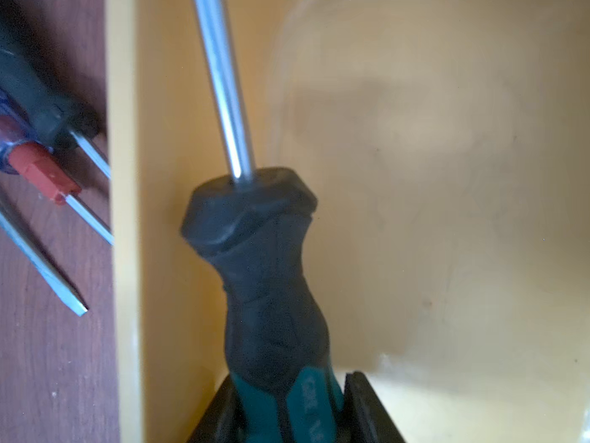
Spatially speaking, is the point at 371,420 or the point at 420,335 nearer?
the point at 371,420

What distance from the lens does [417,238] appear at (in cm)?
10.6

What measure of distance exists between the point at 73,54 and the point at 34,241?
0.077 meters

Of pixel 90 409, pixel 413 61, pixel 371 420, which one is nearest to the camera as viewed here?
pixel 371 420

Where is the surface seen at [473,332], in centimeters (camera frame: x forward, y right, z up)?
(10.8, 6.9, -4.0)

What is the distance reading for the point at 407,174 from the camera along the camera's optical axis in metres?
0.104

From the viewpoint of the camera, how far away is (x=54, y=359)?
133 millimetres

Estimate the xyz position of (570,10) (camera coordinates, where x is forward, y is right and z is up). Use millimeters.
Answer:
(92, 89, 63)

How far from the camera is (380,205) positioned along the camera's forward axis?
0.106 m

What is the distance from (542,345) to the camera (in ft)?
0.347

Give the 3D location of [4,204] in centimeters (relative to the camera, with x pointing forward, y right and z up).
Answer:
(12.7, -12.9, 0.7)

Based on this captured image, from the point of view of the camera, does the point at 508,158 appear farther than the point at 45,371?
No

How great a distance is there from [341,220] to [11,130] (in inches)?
5.04

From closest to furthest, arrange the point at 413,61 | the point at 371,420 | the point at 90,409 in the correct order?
the point at 371,420, the point at 413,61, the point at 90,409

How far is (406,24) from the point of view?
0.099 m

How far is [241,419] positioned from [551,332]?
0.381ft

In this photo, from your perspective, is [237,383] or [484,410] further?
[484,410]

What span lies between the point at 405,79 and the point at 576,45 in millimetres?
56

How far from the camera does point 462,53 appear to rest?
98 mm

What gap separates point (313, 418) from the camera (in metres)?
0.070

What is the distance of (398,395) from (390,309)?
3.4cm

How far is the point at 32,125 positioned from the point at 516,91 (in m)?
0.176

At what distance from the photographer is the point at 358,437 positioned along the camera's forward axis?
0.223ft
